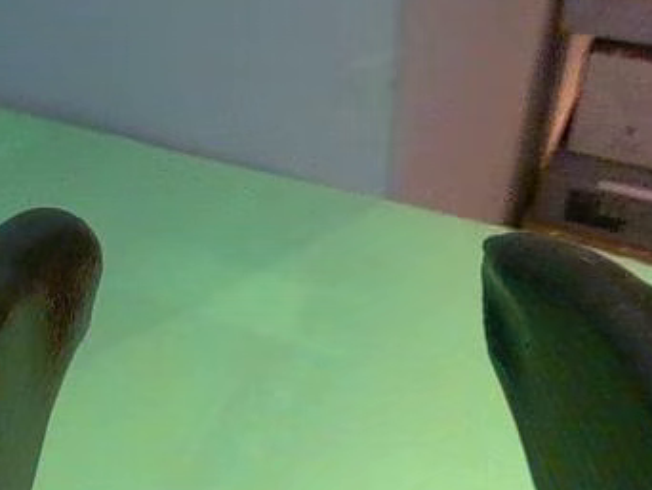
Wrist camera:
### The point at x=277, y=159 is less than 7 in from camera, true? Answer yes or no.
No

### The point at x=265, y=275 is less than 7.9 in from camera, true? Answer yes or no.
No

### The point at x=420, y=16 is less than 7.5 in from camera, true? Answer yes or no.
No

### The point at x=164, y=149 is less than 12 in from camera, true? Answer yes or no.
No

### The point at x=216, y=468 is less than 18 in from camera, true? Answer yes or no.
Yes

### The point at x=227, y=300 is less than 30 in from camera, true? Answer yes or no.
Yes

